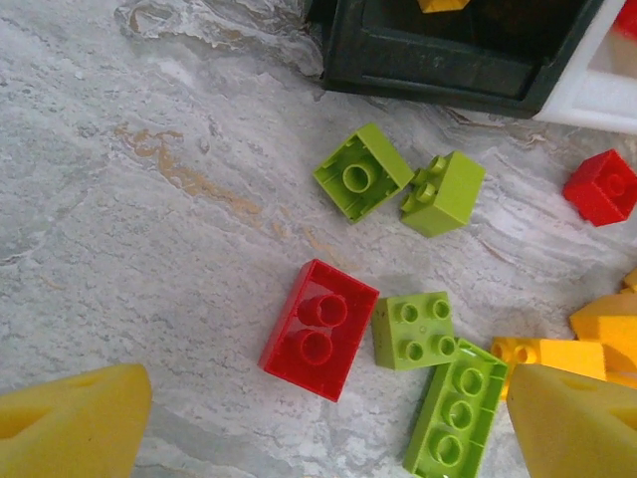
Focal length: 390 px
If the items were listed from top to bottom as they appear in the image, would the long lime brick located at (456, 406) come before the lime square brick located at (415, 330)?
=> no
After mirroring the image left-to-right, which would appear higher, the long lime brick located at (456, 406) or the lime square brick located at (415, 330)?
=> the lime square brick
